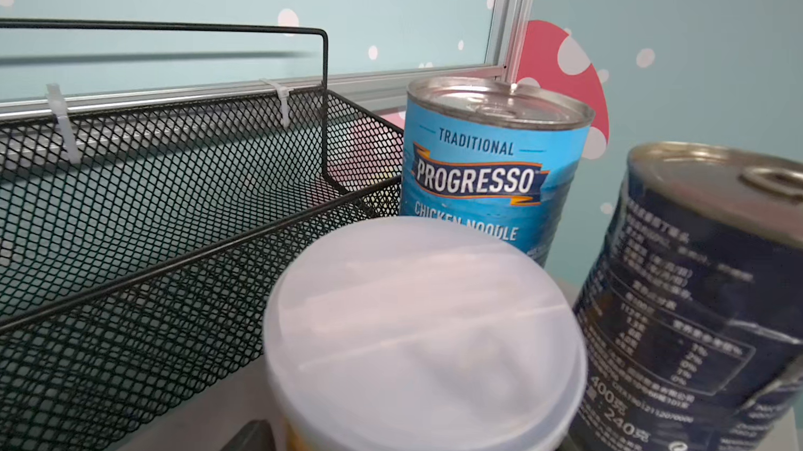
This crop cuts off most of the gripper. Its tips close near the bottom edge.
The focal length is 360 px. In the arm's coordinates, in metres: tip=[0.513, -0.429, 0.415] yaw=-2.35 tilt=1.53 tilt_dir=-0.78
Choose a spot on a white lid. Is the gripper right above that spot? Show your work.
White lid: pixel (418, 372)
Spot straight below the gripper: (401, 444)
Error right in the image ~ 0.001 m
Error up in the image ~ -0.015 m (measured in the arm's xy plane; from this camera angle, the point appears above the landing spot)
Image right, in the arm's axes = (cos(yaw), sin(yaw)) = (cos(-2.35), sin(-2.35)) = (-0.703, -0.711)
Image up, in the arm's axes = (-sin(yaw), cos(yaw)) = (0.711, -0.703)
Move = error right * image right + error up * image up = 0.001 * (-0.703, -0.711) + (-0.015) * (0.711, -0.703) = (-0.011, 0.010) m
Goal = tip + move = (0.513, -0.429) + (-0.011, 0.010) = (0.502, -0.419) m
Length of the move = sqrt((-0.011)**2 + 0.010**2) = 0.015 m
Lined up (within 0.02 m)? 0.015 < 0.02, so yes
